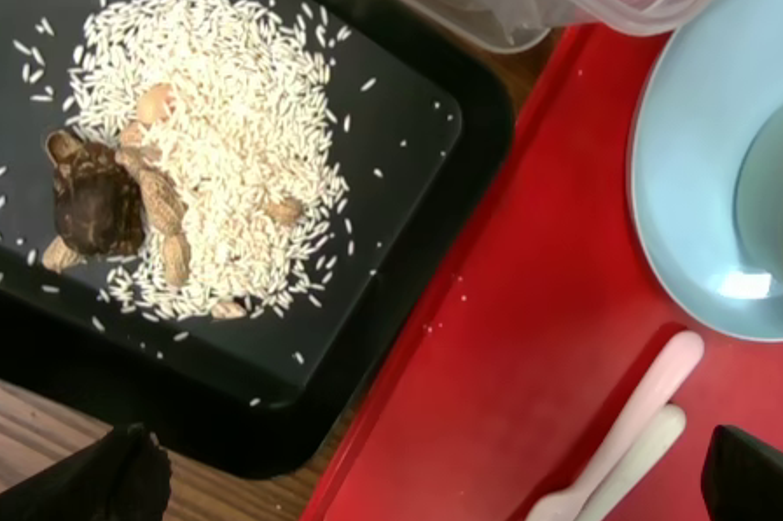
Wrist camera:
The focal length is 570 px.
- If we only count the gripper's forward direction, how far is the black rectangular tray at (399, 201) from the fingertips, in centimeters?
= 16.2
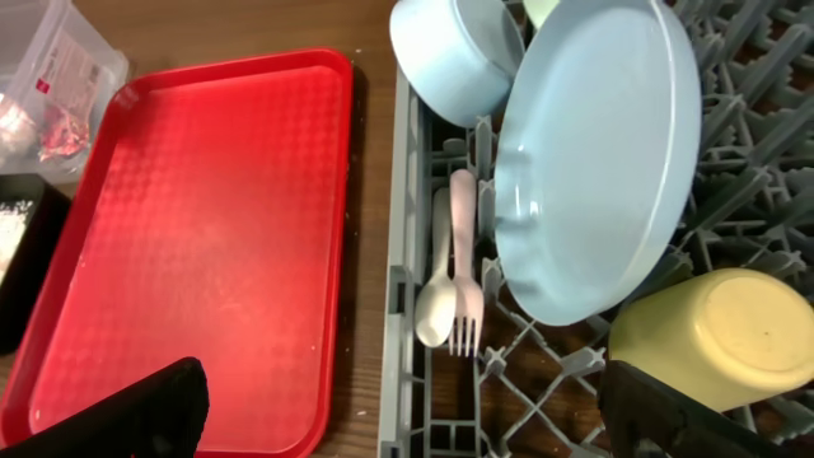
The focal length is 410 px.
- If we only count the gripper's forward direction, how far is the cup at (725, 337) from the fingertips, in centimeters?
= 7.6
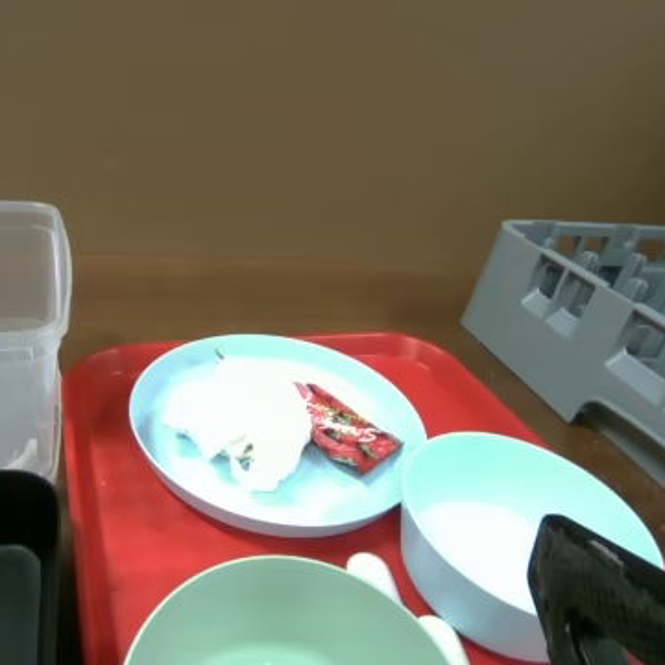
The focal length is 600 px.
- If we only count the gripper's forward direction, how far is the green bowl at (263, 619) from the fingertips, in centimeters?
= 10.3
